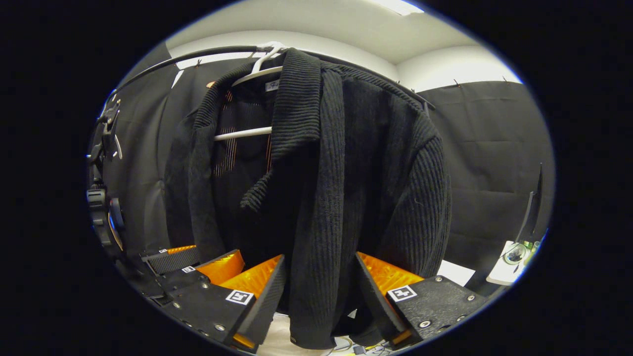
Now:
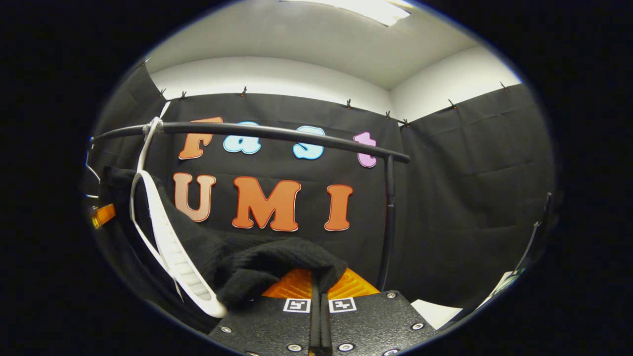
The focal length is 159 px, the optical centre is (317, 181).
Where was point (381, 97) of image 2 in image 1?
[388, 69]
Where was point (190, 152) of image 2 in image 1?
hidden
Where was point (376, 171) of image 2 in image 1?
hidden
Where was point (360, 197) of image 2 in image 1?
hidden
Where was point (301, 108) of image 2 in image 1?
hidden
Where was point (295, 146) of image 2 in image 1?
hidden
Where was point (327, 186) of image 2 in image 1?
hidden
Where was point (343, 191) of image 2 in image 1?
hidden
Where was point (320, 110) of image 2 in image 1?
hidden
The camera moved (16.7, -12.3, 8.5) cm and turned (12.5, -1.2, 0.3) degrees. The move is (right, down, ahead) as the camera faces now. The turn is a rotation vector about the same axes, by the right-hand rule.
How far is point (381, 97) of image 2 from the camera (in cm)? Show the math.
In image 1: (388, 69)
Lens distortion: too large to triangulate
Estimated depth ≈ 231.4 cm
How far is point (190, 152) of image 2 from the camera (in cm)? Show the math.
In image 1: hidden, so can't triangulate
Estimated depth ≈ 73.8 cm
